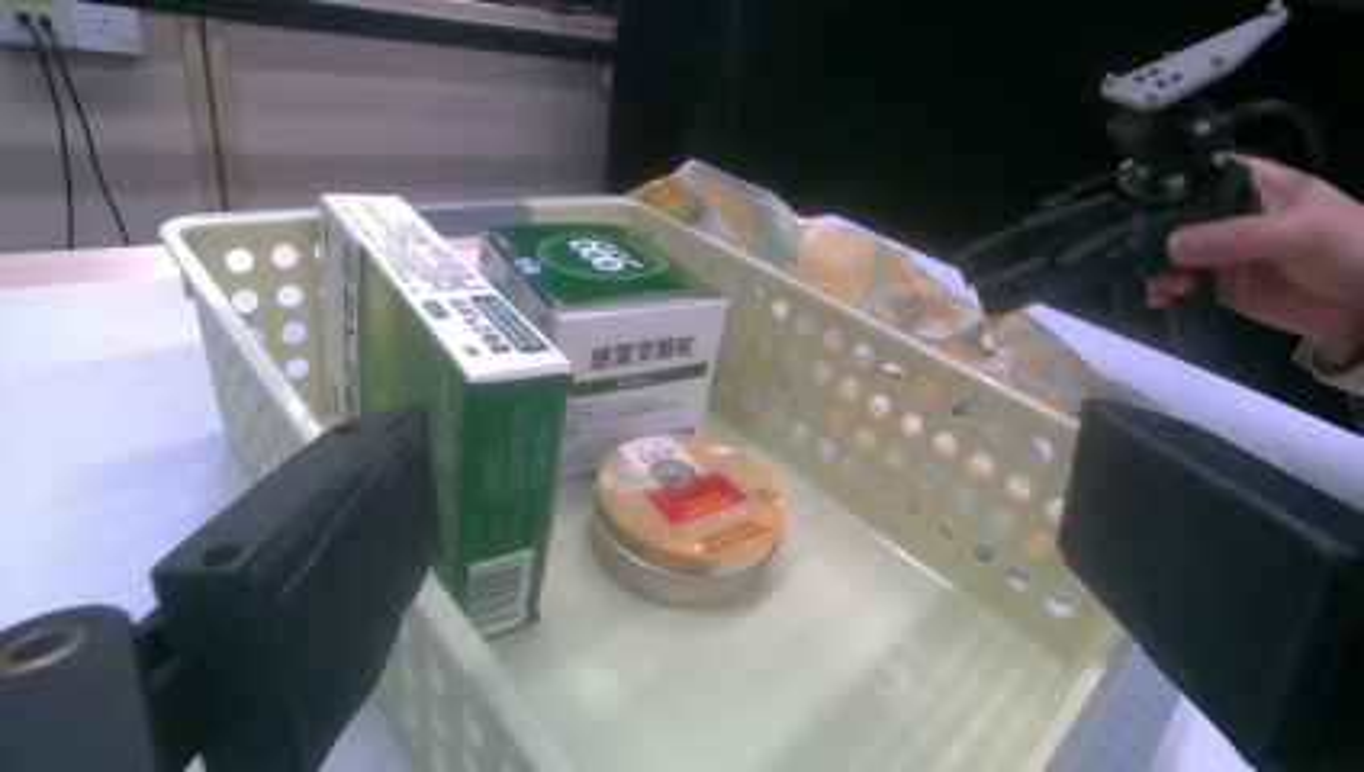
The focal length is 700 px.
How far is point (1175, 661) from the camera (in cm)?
7.7
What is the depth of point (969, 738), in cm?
21.7
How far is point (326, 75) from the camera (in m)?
1.364
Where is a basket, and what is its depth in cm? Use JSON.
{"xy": [915, 651], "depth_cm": 24.3}
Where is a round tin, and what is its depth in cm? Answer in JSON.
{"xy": [690, 519], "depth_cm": 24.4}
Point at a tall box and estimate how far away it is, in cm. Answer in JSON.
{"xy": [429, 342], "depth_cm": 18.2}
